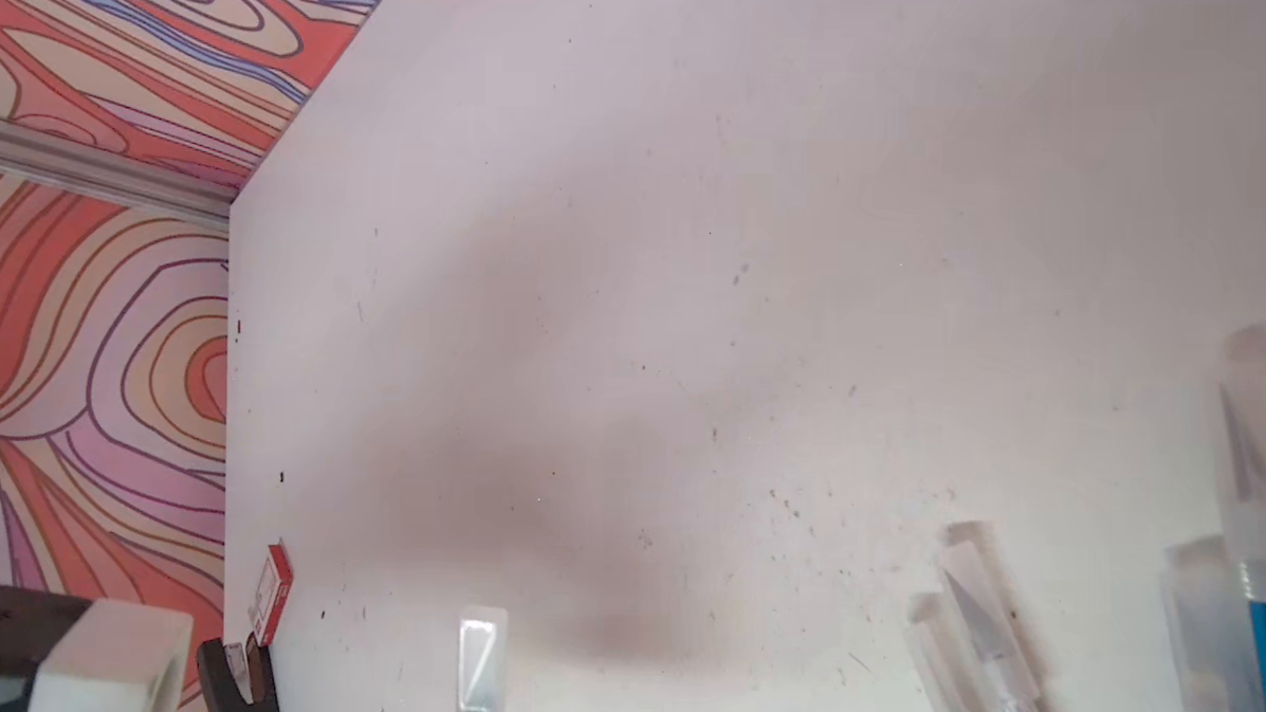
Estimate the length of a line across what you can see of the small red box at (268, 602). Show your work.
Actual size ≈ 7.6 cm
Opposite edges: (256, 640), (285, 550)
Size in pixels = √((285 - 256)² + (640 - 550)²) = 95 px
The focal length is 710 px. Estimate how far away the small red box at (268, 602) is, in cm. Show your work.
Depth = focal length · actual size / size in pixels = 710 · 7.6 / 95 = 56.8 cm
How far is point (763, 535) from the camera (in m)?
0.259
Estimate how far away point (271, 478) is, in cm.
62.0
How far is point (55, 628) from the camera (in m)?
0.153
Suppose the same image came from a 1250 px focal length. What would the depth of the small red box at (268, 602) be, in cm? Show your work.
Depth = focal length · actual size / size in pixels = 1250 · 7.6 / 95 = 100.0 cm
